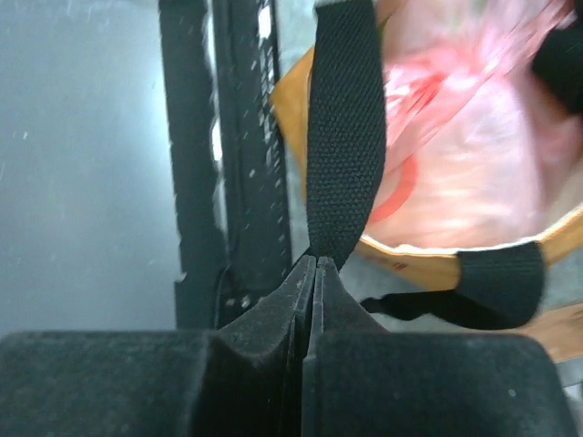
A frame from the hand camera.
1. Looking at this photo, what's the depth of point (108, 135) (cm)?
44 centimetres
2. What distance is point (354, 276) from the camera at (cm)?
44 centimetres
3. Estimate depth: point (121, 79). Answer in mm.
441 millimetres
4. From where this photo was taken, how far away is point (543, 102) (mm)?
257 millimetres
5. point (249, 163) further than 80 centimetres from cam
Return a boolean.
false
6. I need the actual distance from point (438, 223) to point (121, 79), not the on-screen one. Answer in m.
0.37 metres
